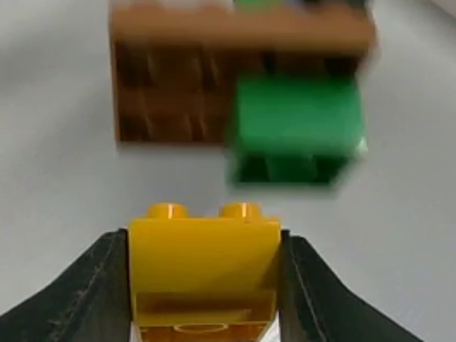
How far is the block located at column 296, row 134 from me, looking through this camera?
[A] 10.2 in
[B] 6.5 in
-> [B]
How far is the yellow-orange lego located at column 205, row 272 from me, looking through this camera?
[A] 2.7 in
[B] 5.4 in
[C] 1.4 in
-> [B]
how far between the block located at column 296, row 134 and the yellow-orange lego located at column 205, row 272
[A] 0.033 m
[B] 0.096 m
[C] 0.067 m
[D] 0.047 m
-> [D]
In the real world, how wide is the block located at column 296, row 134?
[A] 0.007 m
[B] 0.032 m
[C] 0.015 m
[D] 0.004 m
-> [B]
